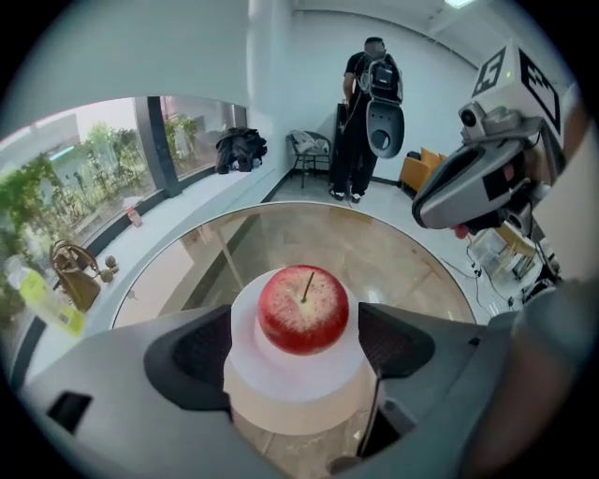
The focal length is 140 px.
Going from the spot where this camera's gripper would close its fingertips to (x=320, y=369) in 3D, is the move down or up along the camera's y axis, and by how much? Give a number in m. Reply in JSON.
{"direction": "down", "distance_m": 0.071}

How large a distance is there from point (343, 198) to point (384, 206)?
20.80 inches

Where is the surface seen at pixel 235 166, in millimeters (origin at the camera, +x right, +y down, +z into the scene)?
(-492, -570, 972)

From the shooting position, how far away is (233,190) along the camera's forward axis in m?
0.771

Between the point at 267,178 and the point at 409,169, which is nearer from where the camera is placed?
the point at 267,178

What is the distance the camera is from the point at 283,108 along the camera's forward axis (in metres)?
1.330

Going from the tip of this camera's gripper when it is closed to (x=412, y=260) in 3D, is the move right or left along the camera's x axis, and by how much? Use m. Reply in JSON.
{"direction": "right", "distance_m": 0.268}

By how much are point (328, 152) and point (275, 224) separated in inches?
73.51

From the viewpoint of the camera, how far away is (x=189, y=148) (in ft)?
2.517

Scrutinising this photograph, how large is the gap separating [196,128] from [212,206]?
0.779 meters

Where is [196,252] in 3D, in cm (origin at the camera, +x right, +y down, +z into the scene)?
(-23.8, 2.9, 28.5)

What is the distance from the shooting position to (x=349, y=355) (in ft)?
0.381

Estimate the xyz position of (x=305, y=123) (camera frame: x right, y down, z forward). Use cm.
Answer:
(10.1, -179.5, 183.7)

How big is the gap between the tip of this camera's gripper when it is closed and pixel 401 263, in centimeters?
31.4

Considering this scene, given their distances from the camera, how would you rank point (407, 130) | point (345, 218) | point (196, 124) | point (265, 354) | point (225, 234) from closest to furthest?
point (265, 354) → point (225, 234) → point (345, 218) → point (196, 124) → point (407, 130)

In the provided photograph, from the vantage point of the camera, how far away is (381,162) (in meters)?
2.106

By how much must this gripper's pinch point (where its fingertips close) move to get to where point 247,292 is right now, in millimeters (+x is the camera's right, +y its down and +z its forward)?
(-77, 17, 66)

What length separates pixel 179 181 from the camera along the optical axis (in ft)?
2.174

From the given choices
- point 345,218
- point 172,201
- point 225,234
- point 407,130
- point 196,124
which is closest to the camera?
point 225,234

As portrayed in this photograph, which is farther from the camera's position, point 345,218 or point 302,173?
point 302,173

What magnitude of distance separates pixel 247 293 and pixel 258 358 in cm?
8.4

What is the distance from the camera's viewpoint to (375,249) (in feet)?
1.151

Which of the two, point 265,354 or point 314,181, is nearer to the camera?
point 265,354

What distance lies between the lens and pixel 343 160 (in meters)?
1.318

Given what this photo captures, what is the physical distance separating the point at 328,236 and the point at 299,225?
0.305ft

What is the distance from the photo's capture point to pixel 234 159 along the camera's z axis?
3.160 ft

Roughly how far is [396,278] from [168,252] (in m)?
0.520
